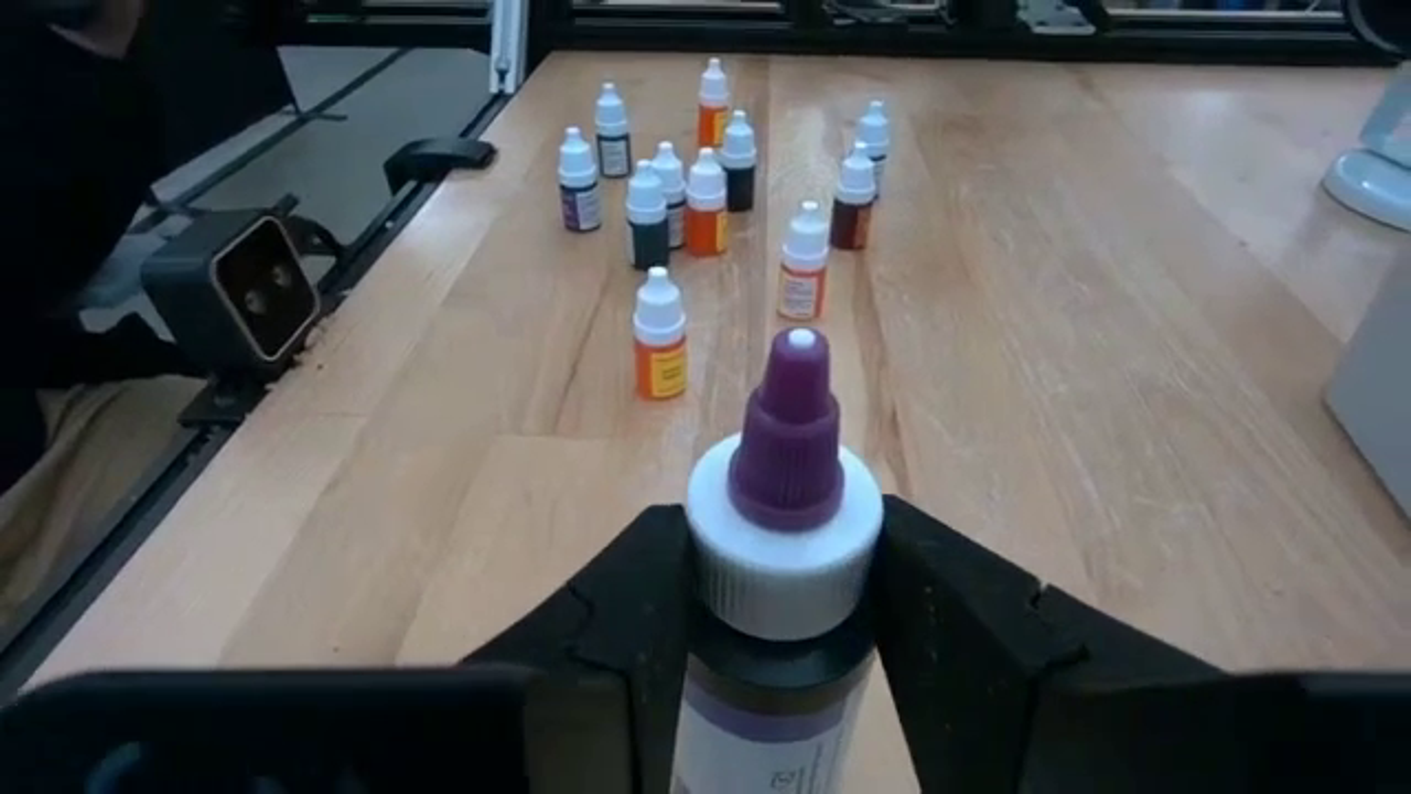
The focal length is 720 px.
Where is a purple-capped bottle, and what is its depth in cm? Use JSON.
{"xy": [781, 488], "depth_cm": 9.0}
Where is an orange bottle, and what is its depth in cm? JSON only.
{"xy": [708, 219], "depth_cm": 33.1}
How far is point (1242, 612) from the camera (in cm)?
19.6
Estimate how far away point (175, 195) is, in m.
2.306
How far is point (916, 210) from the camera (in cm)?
37.9
